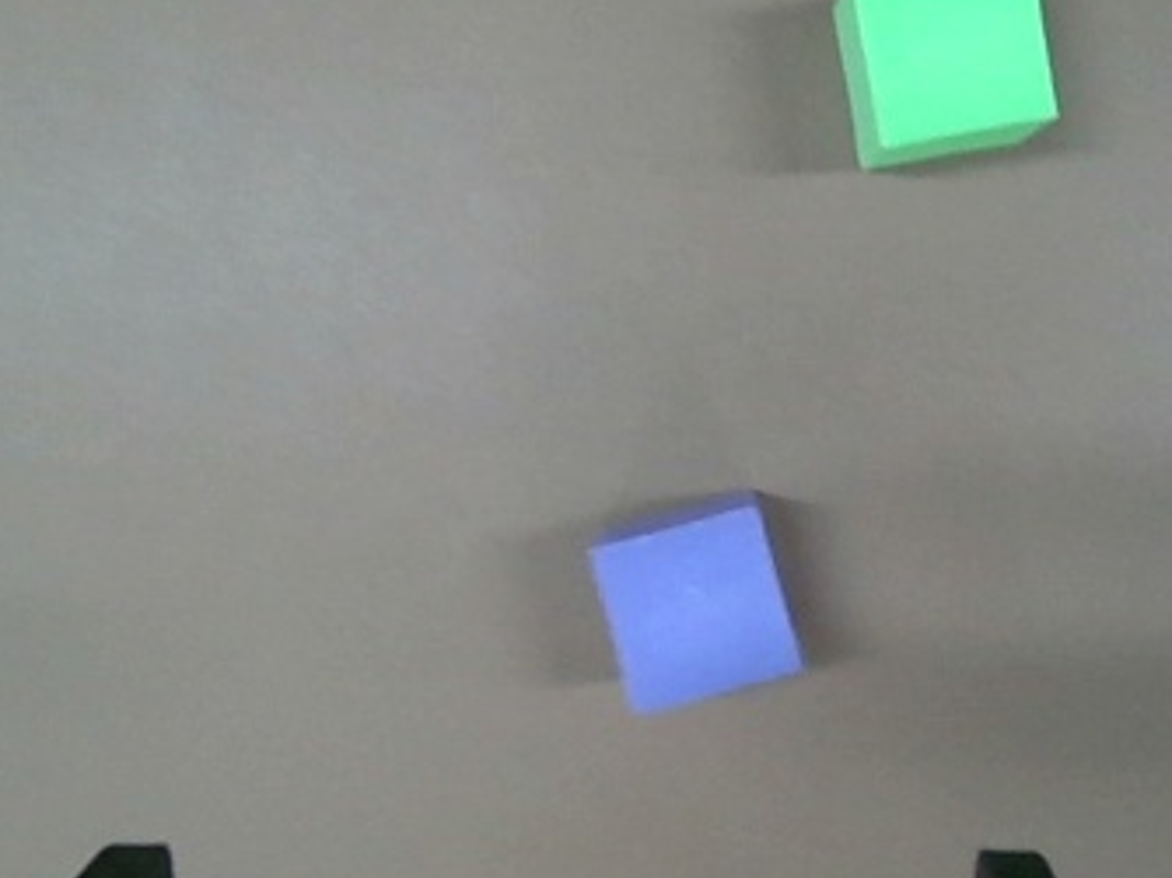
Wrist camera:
Am I right that the purple block at (690, 578) is wider than 3cm?
(A) No
(B) Yes
=> (B)
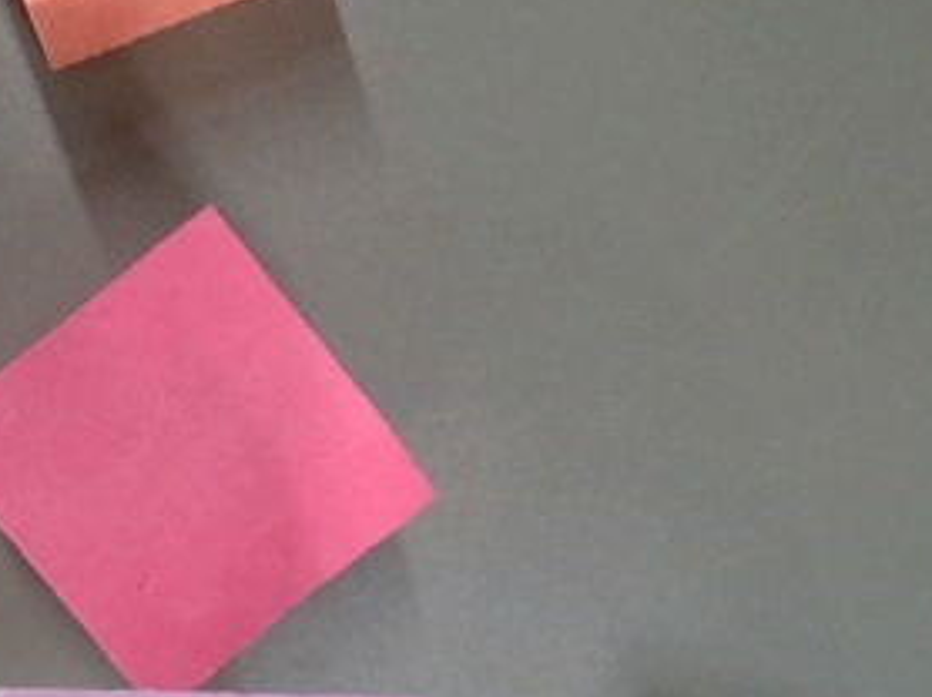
Am I right that the pink block at (179, 454) is wider than 10cm?
(A) No
(B) Yes
=> (A)
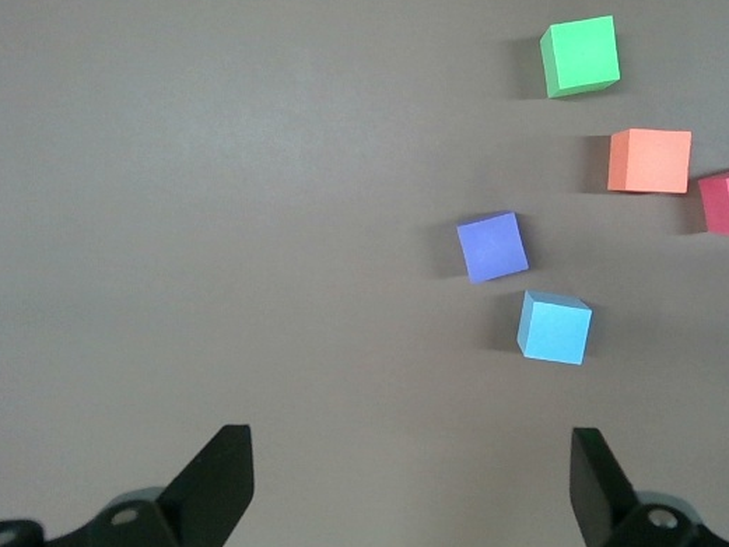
Am I right that the blue cube at (489, 239) is wider than 9cm?
(A) No
(B) Yes
=> (A)
